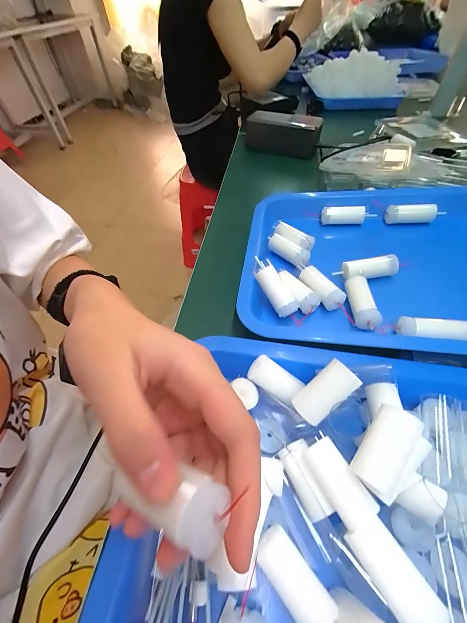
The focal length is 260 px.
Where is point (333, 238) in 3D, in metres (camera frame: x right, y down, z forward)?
(0.133, -0.097, 0.341)

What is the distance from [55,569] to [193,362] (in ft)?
1.007

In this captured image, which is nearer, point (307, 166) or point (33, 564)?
point (33, 564)

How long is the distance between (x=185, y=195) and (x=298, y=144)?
2.567 ft

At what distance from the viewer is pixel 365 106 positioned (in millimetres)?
624

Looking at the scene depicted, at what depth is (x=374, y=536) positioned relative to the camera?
12.7 centimetres

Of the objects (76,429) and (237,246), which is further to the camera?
(237,246)

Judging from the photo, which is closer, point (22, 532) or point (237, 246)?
point (22, 532)

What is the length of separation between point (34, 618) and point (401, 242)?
0.536 metres

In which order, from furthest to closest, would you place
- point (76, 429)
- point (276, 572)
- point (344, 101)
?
point (344, 101) > point (76, 429) > point (276, 572)

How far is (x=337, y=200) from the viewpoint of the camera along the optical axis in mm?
321

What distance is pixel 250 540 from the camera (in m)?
0.094

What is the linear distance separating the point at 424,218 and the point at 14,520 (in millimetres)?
539

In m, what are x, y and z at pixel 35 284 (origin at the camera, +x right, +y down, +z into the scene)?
(-0.209, -0.028, 0.273)

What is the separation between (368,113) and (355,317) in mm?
680

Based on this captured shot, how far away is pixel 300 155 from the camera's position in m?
0.463

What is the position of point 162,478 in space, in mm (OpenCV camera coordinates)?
(-25, 59, 92)

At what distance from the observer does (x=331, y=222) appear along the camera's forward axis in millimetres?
328

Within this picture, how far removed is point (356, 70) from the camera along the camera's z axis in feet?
2.094

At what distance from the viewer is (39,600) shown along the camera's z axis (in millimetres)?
236

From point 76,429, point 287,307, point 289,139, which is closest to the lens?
point 287,307

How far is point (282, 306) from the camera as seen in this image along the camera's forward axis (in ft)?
0.770

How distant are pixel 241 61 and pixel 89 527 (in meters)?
0.965
